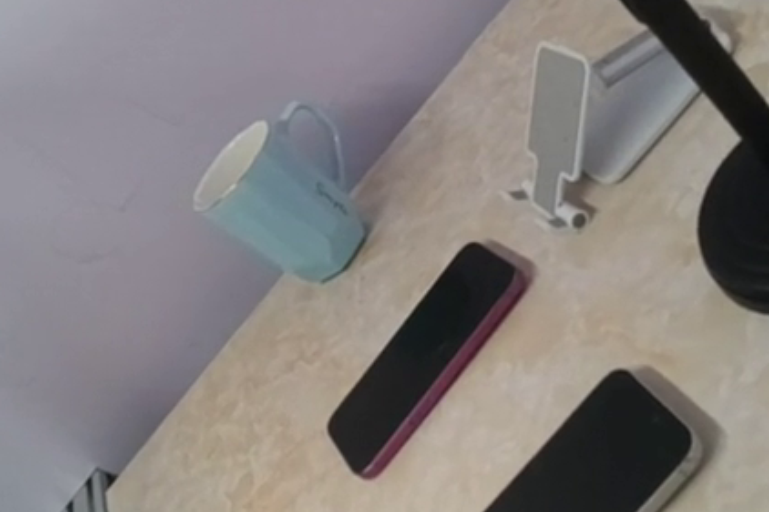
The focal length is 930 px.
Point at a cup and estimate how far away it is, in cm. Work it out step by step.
Position in the image: (290, 212)
Endpoints: (231, 142), (365, 234)
Apparent span = sqrt((365 - 231)**2 + (234 - 142)**2) = 163 px
True span ~ 12.1 cm
Distance = focal length * true span / apparent span = 930 * 12.1 / 163 = 69.0 cm
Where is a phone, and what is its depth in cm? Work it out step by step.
Position in the image: (481, 285)
Endpoints: (345, 460), (501, 258)
Apparent span = sqrt((501 - 345)**2 + (460 - 258)**2) = 255 px
True span ~ 14.5 cm
Distance = focal length * true span / apparent span = 930 * 14.5 / 255 = 52.9 cm
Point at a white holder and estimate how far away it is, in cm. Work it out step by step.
Position in the image: (604, 112)
Endpoints: (535, 76), (637, 164)
Apparent span = sqrt((637 - 535)**2 + (164 - 76)**2) = 135 px
True span ~ 7.9 cm
Distance = focal length * true span / apparent span = 930 * 7.9 / 135 = 54.4 cm
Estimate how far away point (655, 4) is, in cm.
32.6
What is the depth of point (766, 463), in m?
0.33
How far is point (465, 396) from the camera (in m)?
0.49
